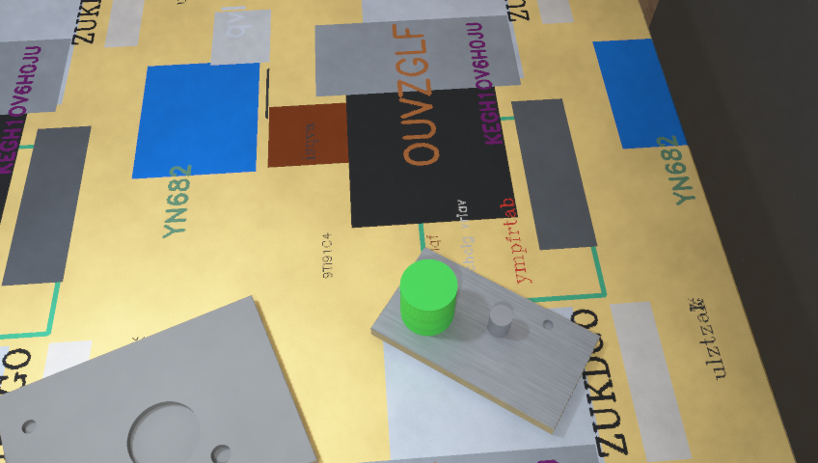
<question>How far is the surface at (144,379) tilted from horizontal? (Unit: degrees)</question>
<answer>approximately 0 deg</answer>
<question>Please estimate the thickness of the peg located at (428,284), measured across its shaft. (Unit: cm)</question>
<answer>approximately 3 centimeters</answer>
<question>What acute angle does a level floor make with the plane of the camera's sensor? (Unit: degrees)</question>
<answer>approximately 31 deg</answer>
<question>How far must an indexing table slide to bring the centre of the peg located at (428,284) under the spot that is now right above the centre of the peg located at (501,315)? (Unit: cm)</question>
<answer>approximately 5 centimeters</answer>
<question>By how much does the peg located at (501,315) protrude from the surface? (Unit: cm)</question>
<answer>approximately 2 centimeters</answer>
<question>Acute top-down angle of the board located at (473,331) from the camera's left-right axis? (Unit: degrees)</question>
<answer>approximately 31 deg</answer>
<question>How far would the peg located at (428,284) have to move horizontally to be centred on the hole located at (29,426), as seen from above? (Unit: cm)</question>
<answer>approximately 25 centimeters</answer>
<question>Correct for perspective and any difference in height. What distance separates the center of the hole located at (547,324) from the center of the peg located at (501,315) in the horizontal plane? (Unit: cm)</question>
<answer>approximately 3 centimeters</answer>
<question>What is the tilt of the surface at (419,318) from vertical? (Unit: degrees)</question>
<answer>approximately 0 deg</answer>
